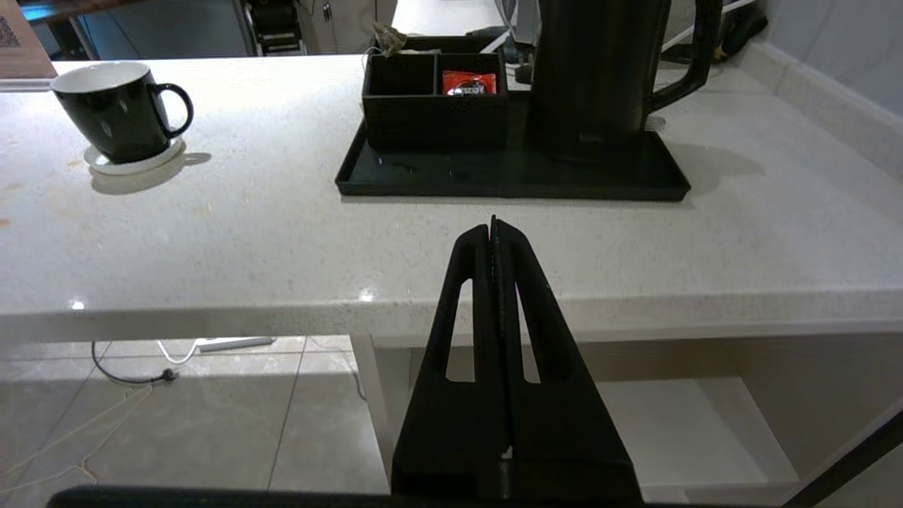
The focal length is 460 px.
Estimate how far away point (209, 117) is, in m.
0.593
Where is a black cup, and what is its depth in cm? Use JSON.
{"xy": [116, 109], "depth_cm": 45.6}
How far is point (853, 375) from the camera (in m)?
0.539
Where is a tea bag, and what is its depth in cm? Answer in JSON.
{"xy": [386, 36], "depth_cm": 53.2}
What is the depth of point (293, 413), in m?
1.207
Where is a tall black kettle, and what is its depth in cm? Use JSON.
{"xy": [600, 70], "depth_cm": 43.9}
